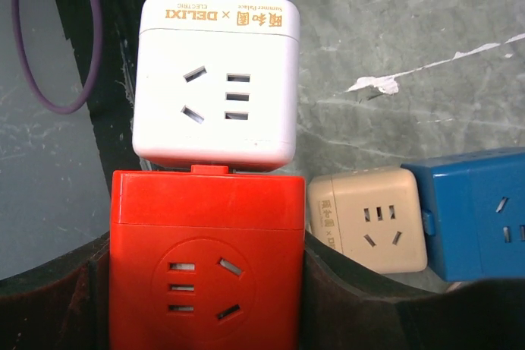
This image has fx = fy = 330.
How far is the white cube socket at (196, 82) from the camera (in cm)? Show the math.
Actual size ≈ 5.0 cm
Opposite edges: (136, 80), (296, 86)
Apparent size = sqrt((296 - 136)^2 + (86 - 80)^2) = 160 px
Distance from the camera = focal length * actual size / apparent size = 330 * 5.0 / 160 = 10.3 cm
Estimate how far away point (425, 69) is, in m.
0.211
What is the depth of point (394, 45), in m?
0.216
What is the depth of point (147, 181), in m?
0.096
